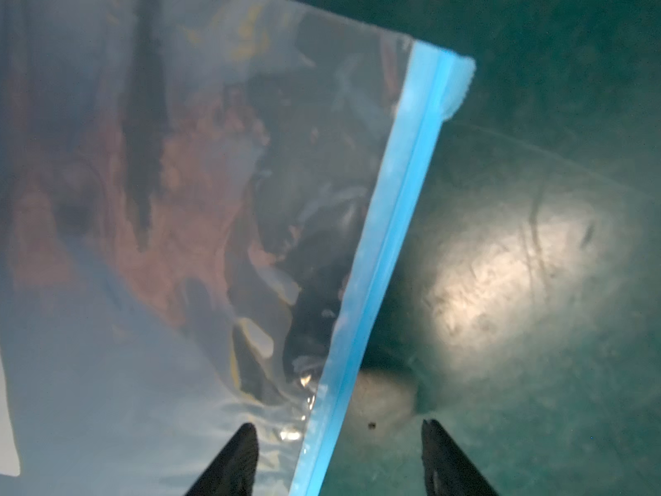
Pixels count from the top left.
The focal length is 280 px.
* **larger camera distance the spot at pixel column 470, row 226 or the spot at pixel column 321, row 417:** The spot at pixel column 321, row 417
* **the spot at pixel column 24, row 389 depth (from camera):** 0.121 m
* **point-to-point distance the spot at pixel column 60, row 270–the spot at pixel column 470, row 226:** 0.140 m
* **camera range to the spot at pixel column 60, row 270:** 0.102 m
* **the spot at pixel column 378, row 174 distance to camera:** 0.081 m
